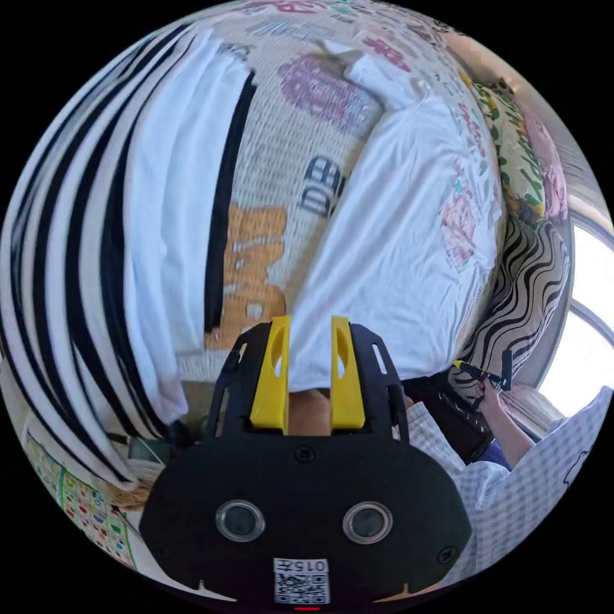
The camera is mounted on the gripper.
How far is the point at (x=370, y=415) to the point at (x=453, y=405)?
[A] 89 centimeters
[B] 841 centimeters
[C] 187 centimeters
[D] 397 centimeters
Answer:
A
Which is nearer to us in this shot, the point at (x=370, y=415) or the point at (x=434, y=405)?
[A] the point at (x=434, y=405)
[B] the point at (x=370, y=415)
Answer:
B
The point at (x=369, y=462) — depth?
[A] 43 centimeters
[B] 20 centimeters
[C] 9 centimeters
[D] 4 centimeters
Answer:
D
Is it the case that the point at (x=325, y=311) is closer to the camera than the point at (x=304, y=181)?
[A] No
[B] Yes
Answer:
A
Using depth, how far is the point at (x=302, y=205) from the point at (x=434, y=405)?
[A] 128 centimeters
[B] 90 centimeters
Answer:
B
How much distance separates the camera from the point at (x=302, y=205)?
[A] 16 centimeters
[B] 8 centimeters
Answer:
A
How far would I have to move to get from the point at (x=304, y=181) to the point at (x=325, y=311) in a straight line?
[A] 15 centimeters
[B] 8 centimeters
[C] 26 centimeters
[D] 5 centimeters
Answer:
A
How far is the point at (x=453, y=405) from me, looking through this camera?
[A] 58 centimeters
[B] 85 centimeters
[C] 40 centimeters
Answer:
A
